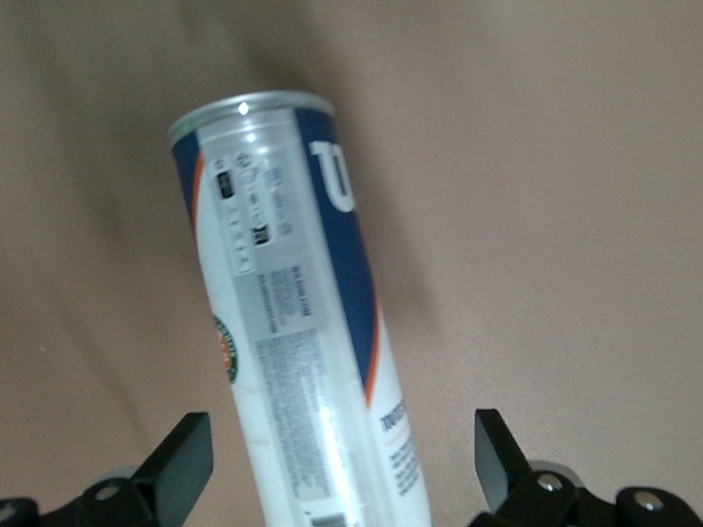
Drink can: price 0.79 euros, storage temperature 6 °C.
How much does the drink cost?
0.79 euros
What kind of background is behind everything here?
A plain beige surface
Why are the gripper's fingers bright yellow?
The gripper's fingers are actually black, not yellow.
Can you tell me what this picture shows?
A slim white, blue and orange drink can is seen against a plain beige surface, with two black gripper fingers at the lower edges.
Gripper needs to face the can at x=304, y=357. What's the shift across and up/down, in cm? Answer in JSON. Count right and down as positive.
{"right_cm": -1.5, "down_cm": -2.1}
